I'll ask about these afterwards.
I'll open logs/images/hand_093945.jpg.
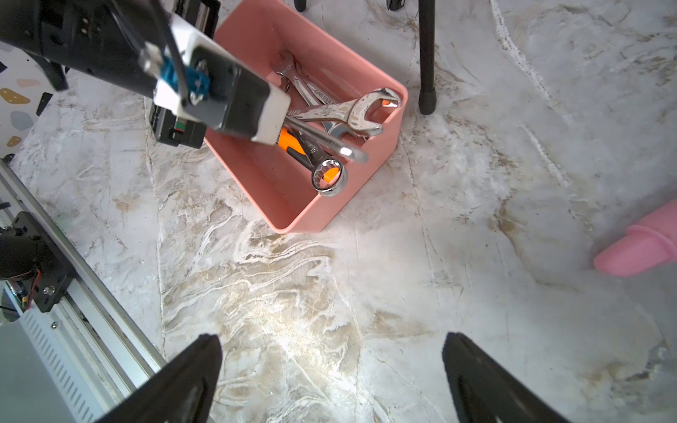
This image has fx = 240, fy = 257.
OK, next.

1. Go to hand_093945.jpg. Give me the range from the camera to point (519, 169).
About 23.4 cm.
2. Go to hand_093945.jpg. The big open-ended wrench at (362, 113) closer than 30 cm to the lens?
Yes.
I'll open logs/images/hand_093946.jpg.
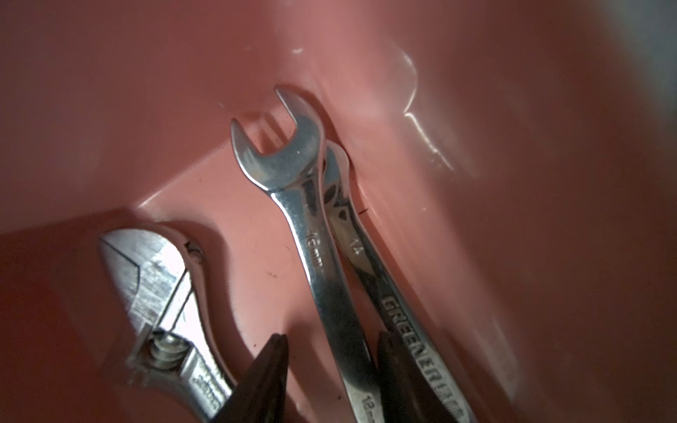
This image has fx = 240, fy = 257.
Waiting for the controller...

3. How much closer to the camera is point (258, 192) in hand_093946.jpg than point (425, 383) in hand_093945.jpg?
11.8 cm.
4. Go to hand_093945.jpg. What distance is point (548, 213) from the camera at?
About 22.0 cm.
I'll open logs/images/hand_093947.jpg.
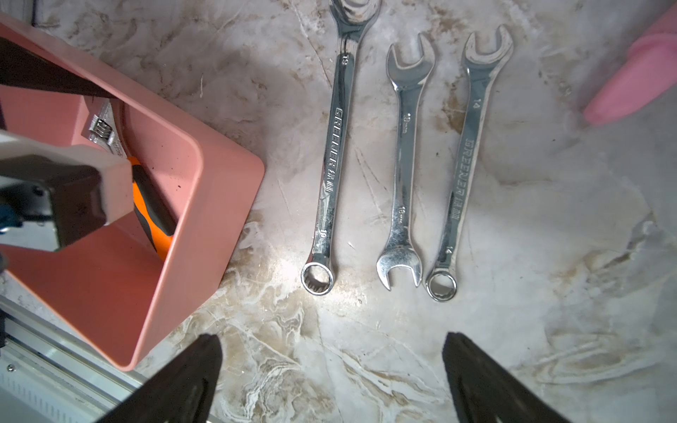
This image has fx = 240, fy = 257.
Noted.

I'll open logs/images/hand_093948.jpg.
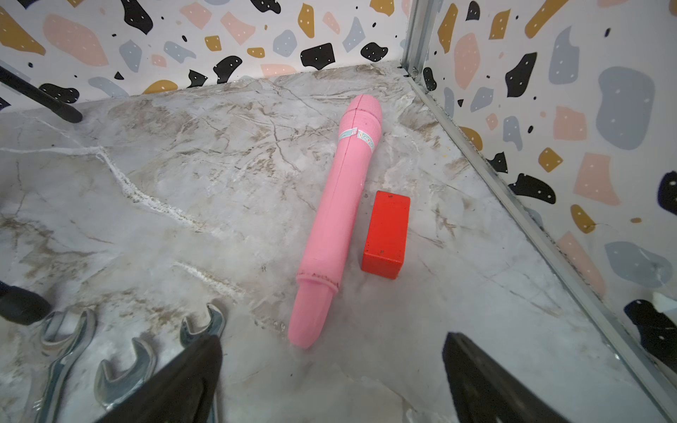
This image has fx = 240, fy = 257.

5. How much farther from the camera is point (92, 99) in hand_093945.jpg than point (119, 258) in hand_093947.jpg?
23.6 cm.
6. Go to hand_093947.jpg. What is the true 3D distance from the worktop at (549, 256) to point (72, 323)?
About 33.7 cm.
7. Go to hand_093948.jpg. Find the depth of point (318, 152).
About 27.2 cm.
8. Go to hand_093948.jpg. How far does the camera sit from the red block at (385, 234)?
About 17.6 cm.
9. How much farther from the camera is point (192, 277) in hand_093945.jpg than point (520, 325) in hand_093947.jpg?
13.8 cm.
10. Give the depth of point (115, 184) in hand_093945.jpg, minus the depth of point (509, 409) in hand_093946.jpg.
29.7 cm.
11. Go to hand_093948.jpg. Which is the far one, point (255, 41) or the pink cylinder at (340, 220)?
Point (255, 41).
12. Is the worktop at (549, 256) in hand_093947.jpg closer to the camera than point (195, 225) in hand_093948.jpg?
Yes.
